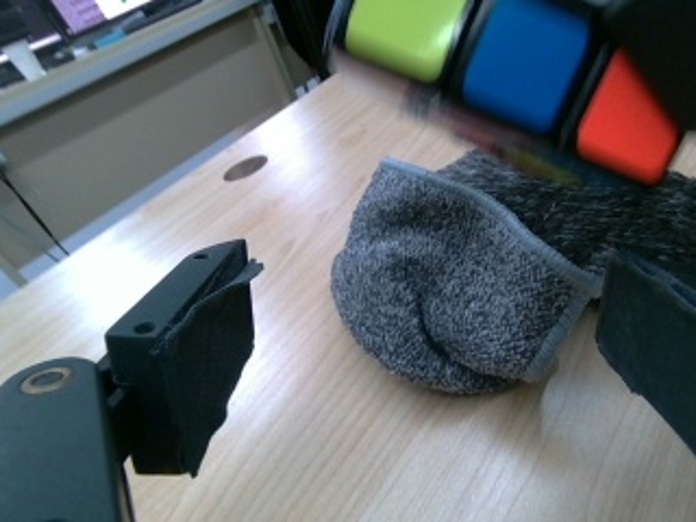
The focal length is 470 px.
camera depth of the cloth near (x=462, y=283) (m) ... 0.179
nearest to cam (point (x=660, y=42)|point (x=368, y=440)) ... point (x=660, y=42)
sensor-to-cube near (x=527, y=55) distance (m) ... 0.068
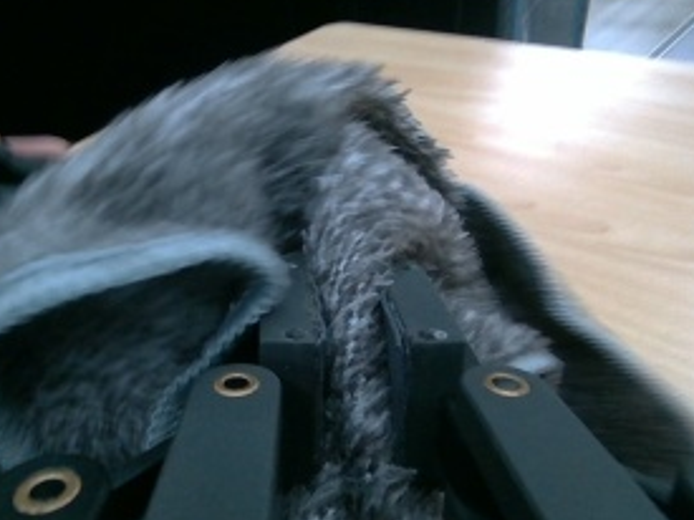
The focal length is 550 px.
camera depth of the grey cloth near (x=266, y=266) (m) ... 0.082
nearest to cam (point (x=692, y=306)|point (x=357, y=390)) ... point (x=357, y=390)
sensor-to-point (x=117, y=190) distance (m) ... 0.080
